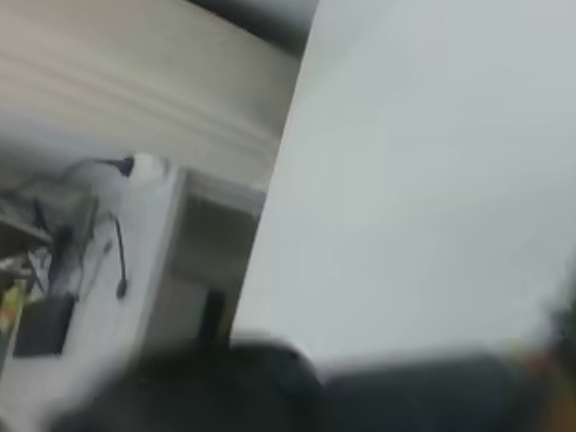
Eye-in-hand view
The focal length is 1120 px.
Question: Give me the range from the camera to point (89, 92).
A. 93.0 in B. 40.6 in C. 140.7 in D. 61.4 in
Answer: B

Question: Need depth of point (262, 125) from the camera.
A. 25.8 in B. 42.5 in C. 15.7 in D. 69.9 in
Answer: B

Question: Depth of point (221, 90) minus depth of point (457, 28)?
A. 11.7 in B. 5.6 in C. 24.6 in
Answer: A

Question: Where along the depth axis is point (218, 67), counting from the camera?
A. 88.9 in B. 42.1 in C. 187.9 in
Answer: B

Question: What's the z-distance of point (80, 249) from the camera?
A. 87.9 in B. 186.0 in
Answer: A

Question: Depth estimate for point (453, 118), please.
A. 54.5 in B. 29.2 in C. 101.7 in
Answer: B

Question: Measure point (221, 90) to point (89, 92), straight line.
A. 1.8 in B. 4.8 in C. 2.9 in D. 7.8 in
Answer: B

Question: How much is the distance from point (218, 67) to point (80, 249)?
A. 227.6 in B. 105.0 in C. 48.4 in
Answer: C

